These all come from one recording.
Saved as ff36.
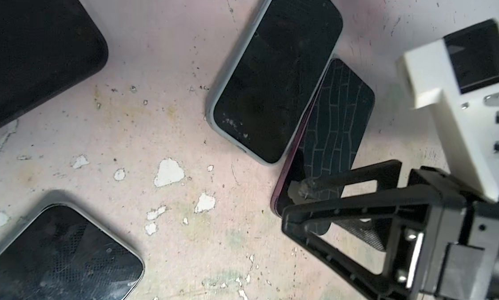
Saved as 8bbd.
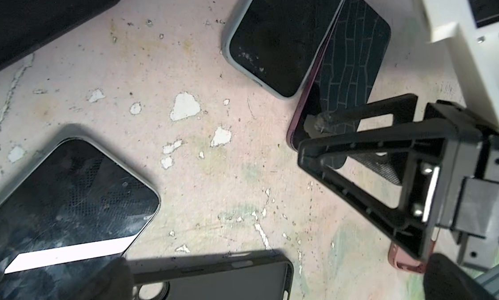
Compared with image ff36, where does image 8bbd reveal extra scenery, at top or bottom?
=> bottom
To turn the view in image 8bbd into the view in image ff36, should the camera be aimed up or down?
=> up
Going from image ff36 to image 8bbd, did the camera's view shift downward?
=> yes
